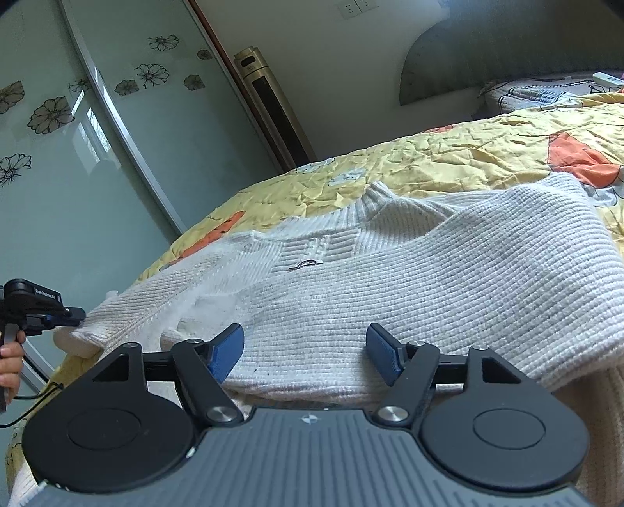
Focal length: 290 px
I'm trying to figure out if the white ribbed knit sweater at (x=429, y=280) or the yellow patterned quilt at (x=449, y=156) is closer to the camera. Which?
the white ribbed knit sweater
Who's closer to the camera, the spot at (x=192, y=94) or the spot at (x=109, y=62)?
the spot at (x=109, y=62)
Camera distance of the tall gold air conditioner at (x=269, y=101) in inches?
about 44.9 in
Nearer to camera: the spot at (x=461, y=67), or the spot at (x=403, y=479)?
the spot at (x=403, y=479)
